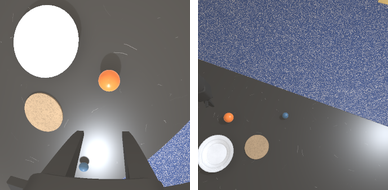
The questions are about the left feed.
<question>How far must I push the gripper forward so the fingertips line up with the coaster? Measure in centimeters. Just the number.</question>
<answer>19.0</answer>
<question>Which way should the end effector shift to line up with the plate, left or right?</question>
<answer>left</answer>
<question>Should the TCP slide left or right to align with the coaster?</question>
<answer>left</answer>
<question>How far is it from the fingertips to the ball @ (109,80)? Measure in centimeters. Just the number.</question>
<answer>15.4</answer>
<question>Looking down the gripper's axis, how far ahead of the tips is the plate? Measure in centimeters. Just the number.</question>
<answer>18.8</answer>
